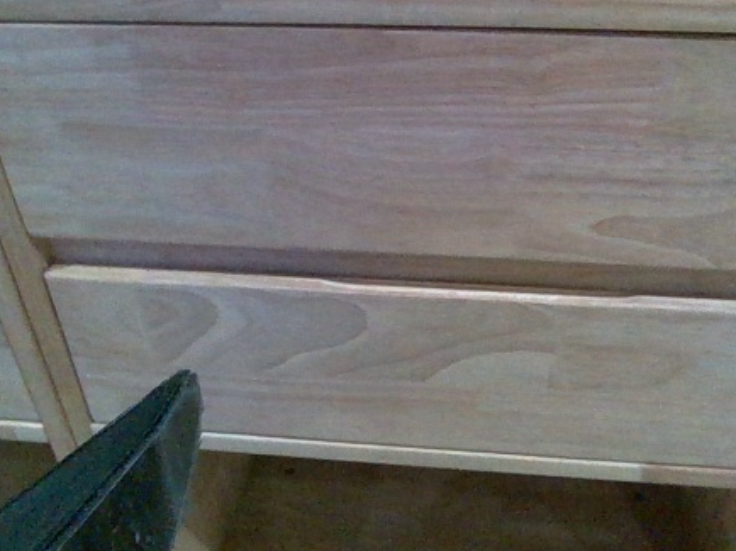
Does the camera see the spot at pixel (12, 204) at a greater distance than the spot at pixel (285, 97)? yes
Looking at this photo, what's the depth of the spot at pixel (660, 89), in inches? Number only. 12.4
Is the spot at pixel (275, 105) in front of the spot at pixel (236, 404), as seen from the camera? yes
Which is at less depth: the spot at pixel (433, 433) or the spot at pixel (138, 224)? spot at pixel (138, 224)
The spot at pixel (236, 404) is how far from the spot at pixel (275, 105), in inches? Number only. 9.3
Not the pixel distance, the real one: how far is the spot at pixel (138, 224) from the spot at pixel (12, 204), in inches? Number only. 3.1
